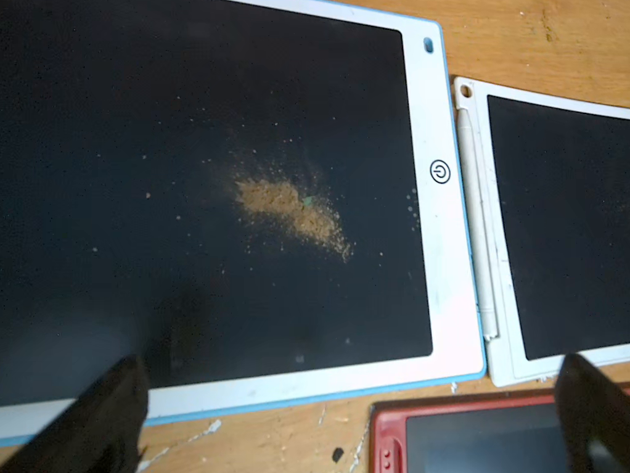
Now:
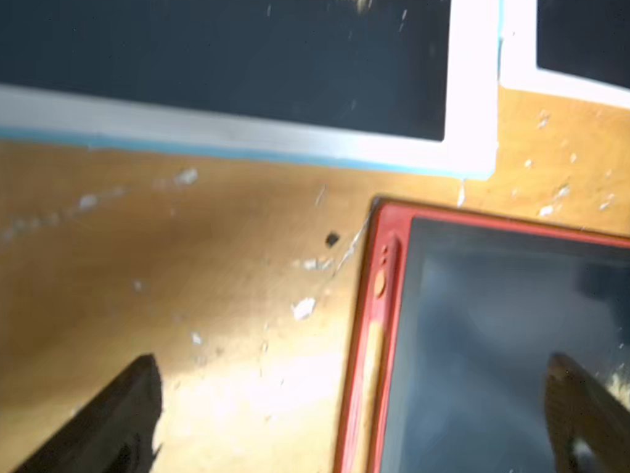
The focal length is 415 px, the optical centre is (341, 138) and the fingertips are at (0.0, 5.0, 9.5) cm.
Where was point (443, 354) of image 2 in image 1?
out of view
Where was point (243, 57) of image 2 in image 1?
[256, 327]
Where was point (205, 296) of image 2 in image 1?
out of view
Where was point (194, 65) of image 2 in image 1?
[220, 344]
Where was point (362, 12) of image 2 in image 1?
[346, 263]
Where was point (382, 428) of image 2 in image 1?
out of view
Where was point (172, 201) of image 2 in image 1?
[203, 449]
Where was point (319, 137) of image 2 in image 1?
[322, 377]
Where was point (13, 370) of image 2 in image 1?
out of view
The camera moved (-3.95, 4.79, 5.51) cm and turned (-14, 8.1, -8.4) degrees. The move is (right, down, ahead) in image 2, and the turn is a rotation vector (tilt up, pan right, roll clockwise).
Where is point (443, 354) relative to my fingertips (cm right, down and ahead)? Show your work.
In image 1: out of view, so can't triangulate
Estimated depth ≈ 17.0 cm
Right of the camera ≈ 4.1 cm
Down from the camera ≈ 8.3 cm
Offset = (right, down, depth) - fingertips = (4.1, 8.3, 17.0) - (0.0, 5.0, 9.5) = (4.1, 3.3, 7.5) cm
Is that point where the fingertips would close? no
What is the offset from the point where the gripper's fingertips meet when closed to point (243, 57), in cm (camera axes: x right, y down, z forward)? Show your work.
In image 1: (256, 327)
Lens distortion: small, but non-square pixels can throw off triangulation
Estimated depth ≈ 13.1 cm
Right of the camera ≈ -3.1 cm
Down from the camera ≈ -2.4 cm
Offset = (right, down, depth) - fingertips = (-3.1, -2.4, 13.1) - (0.0, 5.0, 9.5) = (-3.1, -7.4, 3.6) cm
Is that point where the fingertips would close? no
